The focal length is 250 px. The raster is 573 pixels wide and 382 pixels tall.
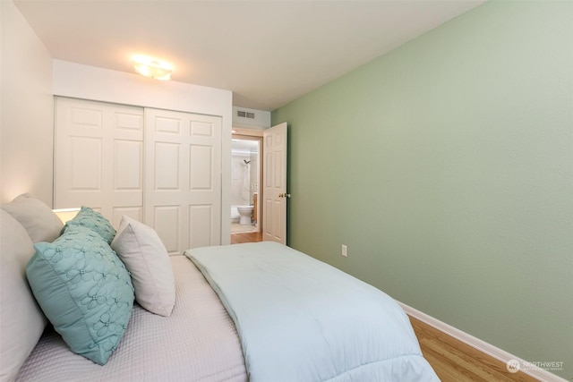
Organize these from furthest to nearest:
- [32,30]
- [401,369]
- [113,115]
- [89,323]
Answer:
[113,115], [32,30], [401,369], [89,323]

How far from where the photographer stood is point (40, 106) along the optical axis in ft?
7.62

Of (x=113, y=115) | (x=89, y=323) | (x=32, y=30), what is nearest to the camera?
(x=89, y=323)

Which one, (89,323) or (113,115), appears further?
(113,115)

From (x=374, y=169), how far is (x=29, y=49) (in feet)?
10.5

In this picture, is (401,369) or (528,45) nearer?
(401,369)

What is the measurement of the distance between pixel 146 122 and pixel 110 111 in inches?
15.1

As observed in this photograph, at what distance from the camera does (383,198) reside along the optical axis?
247 cm

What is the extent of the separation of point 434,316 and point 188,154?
3183 mm

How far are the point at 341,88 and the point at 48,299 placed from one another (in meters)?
3.02

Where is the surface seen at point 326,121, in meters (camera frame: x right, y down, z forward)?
(0.51, -0.90, 3.23)

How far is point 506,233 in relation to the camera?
1643mm

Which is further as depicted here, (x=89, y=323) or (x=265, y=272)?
(x=265, y=272)

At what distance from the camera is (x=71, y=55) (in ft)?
8.41

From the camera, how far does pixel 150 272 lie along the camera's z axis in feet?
3.51

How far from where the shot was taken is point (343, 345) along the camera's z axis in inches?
37.9

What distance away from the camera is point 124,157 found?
3027mm

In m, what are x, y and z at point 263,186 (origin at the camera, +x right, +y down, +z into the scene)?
(-0.41, -0.08, 4.56)

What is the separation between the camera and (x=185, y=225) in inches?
131

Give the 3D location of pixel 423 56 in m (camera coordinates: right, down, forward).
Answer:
(1.15, -1.13, 2.11)

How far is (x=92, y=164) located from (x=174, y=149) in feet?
2.88

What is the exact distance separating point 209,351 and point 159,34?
2470 millimetres

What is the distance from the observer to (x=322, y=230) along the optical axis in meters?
3.32
